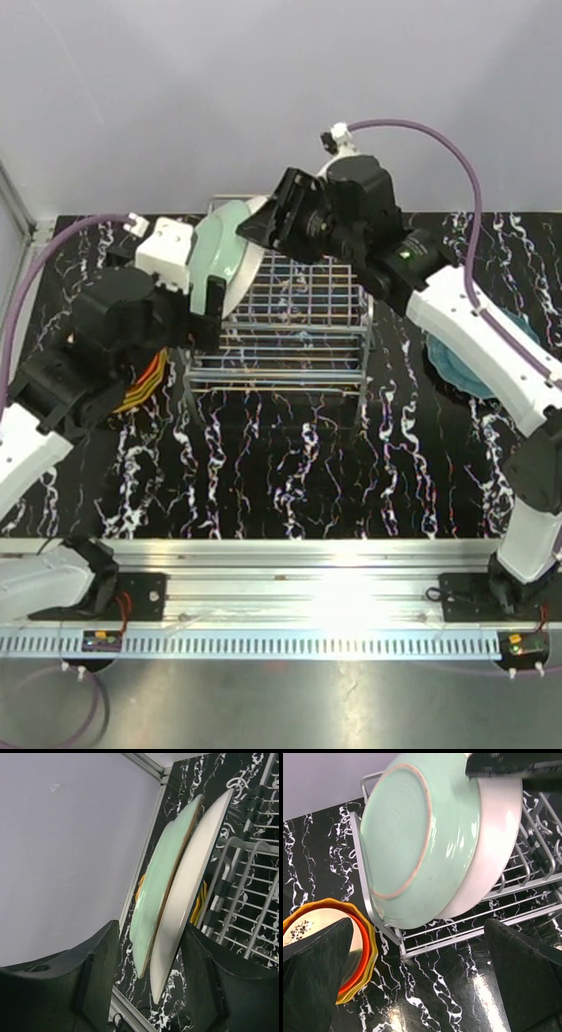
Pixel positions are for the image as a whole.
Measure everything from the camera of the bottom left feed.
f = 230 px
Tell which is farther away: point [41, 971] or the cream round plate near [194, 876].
Probably the cream round plate near [194, 876].
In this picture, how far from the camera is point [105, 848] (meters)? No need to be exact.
Depth: 0.72 m.
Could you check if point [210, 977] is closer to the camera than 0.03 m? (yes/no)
No.
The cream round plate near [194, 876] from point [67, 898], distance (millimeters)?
About 615 mm, straight-line.
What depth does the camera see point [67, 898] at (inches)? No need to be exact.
About 27 in.
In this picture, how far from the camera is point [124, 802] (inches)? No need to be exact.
28 in from the camera.
